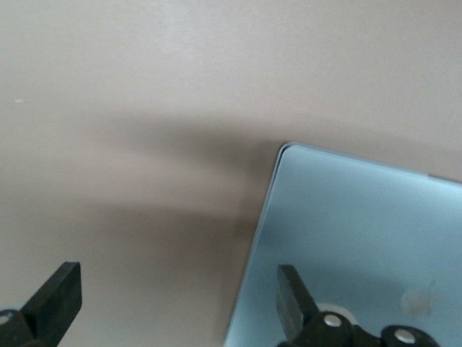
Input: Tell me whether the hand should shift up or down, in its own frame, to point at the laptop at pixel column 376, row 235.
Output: Down
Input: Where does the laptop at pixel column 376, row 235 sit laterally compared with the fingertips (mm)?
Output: 164mm right
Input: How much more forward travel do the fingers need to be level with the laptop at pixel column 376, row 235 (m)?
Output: About 0.12m
